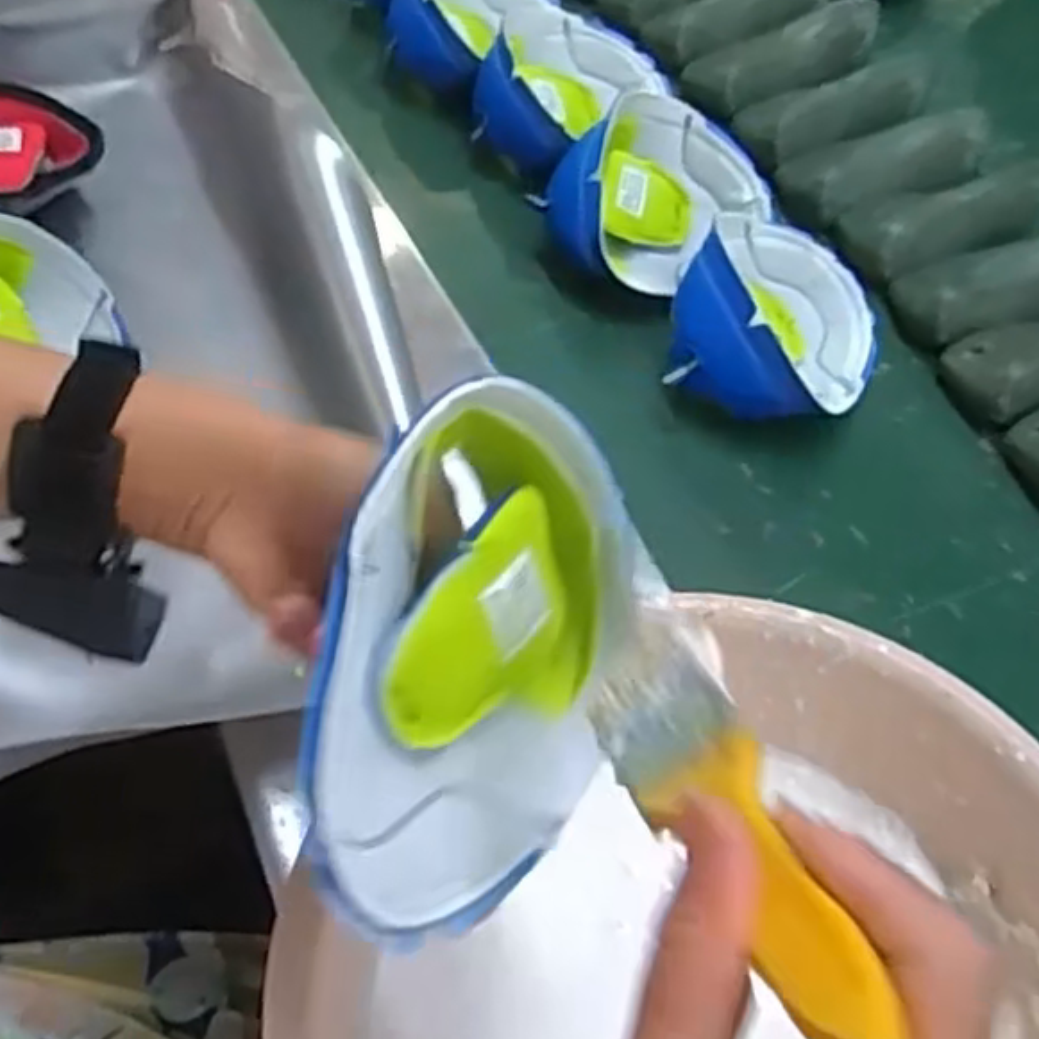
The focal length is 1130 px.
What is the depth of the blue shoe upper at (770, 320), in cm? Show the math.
Opposite edges: (670, 322), (877, 322)
True span ≈ 13.9 cm
Span in the image = 877 - 670 = 207 px
Depth = focal length · true span / span in the image = 1130 · 13.9 / 207 = 75.9 cm
